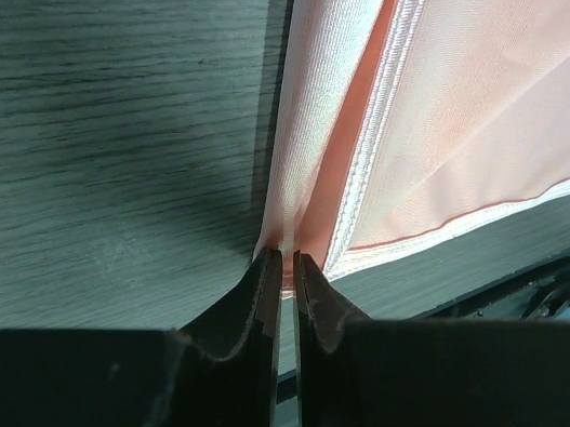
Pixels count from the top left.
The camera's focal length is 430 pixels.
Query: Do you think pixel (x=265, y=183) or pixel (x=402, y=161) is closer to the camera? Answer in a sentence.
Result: Weighing pixel (x=265, y=183) against pixel (x=402, y=161) for camera distance, the nearer is pixel (x=265, y=183).
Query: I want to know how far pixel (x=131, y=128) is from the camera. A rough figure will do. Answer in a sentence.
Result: Pixel (x=131, y=128) sits 4 in from the camera.
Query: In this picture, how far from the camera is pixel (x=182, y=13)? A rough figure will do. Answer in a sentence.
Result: The camera sees pixel (x=182, y=13) at a depth of 3 in.
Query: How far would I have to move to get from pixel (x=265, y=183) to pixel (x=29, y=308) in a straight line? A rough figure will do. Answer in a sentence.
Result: The actual distance between pixel (x=265, y=183) and pixel (x=29, y=308) is close to 3 in.
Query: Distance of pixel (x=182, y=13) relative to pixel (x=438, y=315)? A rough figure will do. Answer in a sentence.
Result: Going straight from pixel (x=438, y=315) to pixel (x=182, y=13) covers 11 in.
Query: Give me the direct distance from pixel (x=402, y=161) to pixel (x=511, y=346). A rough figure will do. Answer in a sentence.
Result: The vector from pixel (x=402, y=161) to pixel (x=511, y=346) has a length of 5 in.
